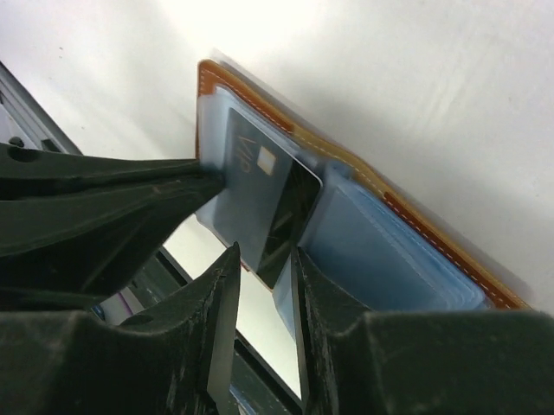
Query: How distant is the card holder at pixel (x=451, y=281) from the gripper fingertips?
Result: 7.6 cm
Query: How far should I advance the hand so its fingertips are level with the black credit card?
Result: 1.8 cm
